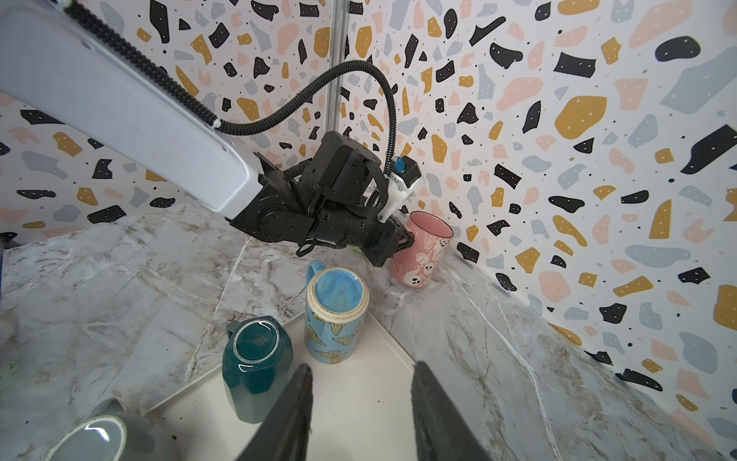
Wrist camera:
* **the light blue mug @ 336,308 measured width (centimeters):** 8
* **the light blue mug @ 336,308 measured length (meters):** 0.13
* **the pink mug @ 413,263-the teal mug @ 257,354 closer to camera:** teal mug
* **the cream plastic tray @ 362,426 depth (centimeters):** 34
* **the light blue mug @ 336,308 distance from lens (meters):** 0.33
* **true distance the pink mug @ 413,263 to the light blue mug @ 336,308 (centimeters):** 20
